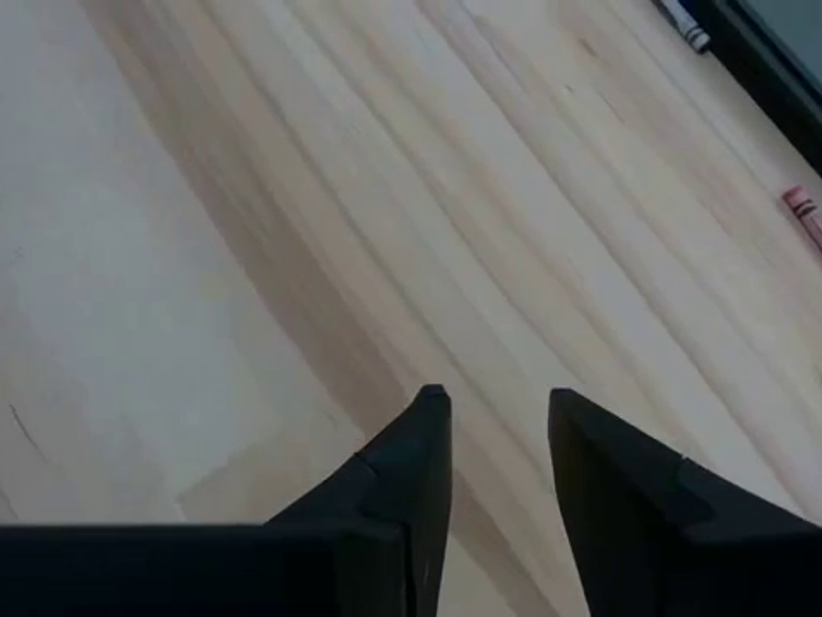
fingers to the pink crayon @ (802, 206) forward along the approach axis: 18.6 centimetres
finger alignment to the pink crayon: Right 16.5 centimetres; up 0.8 centimetres
